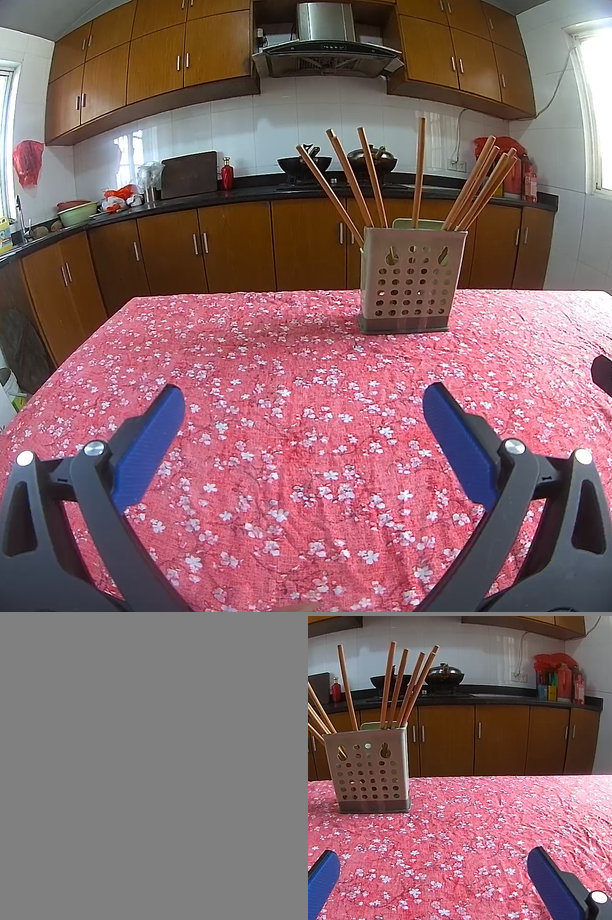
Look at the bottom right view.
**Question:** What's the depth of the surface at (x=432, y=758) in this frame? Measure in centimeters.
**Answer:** That's 155.3 cm.

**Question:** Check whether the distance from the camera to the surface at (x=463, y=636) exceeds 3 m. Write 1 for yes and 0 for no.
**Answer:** 0

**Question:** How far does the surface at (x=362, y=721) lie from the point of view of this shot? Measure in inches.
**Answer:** 53.8 in from the camera.

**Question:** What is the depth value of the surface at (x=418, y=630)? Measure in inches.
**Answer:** Approximately 68.2 in.

